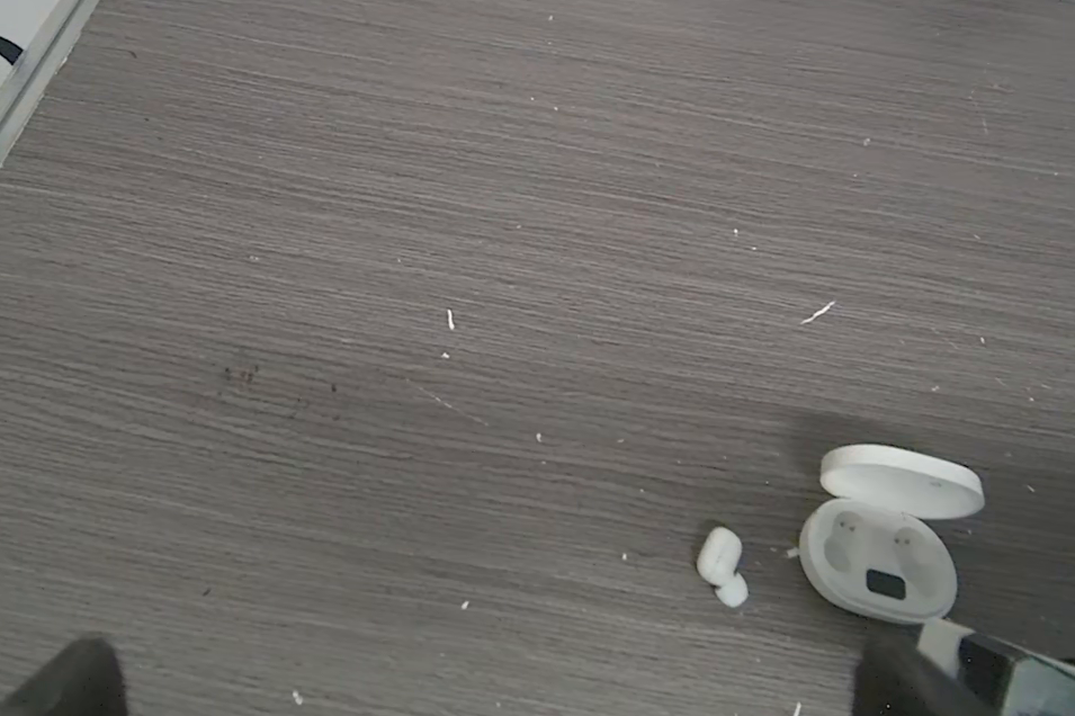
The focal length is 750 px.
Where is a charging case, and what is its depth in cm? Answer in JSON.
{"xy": [874, 558], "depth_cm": 30.5}
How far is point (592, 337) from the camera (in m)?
0.370
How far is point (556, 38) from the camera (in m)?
0.478
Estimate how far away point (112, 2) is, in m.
0.461
